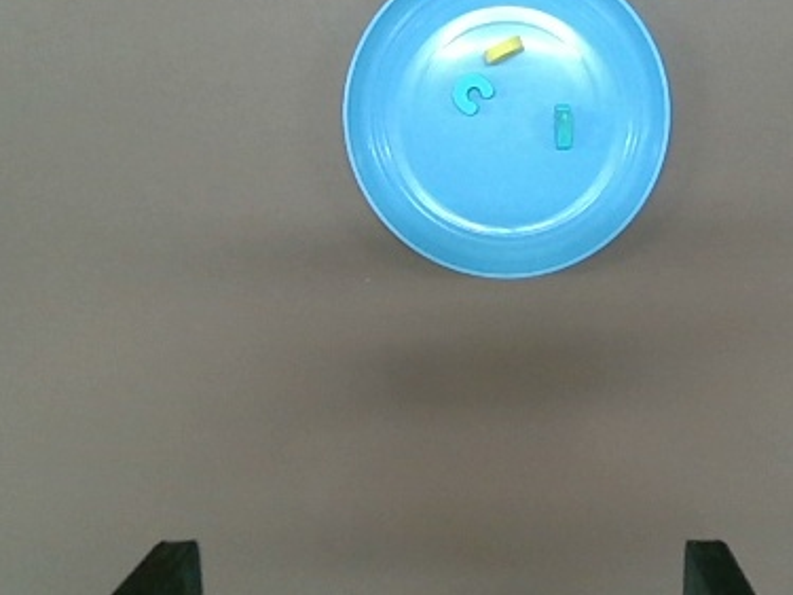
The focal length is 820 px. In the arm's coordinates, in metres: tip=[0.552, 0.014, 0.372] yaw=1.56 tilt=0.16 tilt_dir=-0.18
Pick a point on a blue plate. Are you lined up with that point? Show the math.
Blue plate: at (506, 92)
Where the gripper would land: (496, 202)
Gap right in the image ≈ 0.007 m
Gap up in the image ≈ 0.070 m
Image right, in the arm's axes = (cos(yaw), sin(yaw)) = (cos(1.56), sin(1.56)) = (0.011, 1.000)
Image up, in the arm's axes = (-sin(yaw), cos(yaw)) = (-1.000, 0.011)
Move = gap right × image right + gap up × image up = 0.007 × (0.011, 1.000) + 0.070 × (-1.000, 0.011) = (-0.070, 0.008) m
Target = tip + move = (0.552, 0.014) + (-0.070, 0.008) = (0.482, 0.022) m
Length of the move = √((-0.070)² + 0.008²) = 0.070 m
Lined up (within 0.02 m)? 0.070 ≥ 0.02, so no
